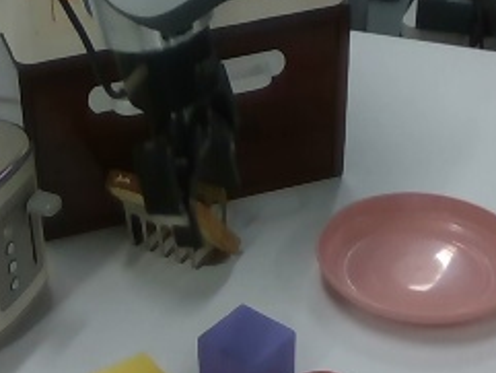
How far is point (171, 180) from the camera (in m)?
0.939
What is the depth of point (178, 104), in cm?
94.3
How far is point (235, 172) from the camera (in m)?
1.051
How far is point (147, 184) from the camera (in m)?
0.947
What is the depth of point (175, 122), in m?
0.952
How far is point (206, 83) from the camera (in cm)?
94.4
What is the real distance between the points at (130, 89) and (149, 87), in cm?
2.1
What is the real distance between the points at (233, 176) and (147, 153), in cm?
14.4
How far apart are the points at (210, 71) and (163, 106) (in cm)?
4.4
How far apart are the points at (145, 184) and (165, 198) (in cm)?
2.2
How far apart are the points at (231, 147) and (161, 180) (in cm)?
12.3
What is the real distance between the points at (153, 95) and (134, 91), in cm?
1.8
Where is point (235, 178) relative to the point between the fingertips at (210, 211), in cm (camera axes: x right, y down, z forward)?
2.4, -2.6, 2.7
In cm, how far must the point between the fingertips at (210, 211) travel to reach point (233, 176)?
4.5
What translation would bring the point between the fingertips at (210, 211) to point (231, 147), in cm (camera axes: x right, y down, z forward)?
1.9, -5.2, 1.3
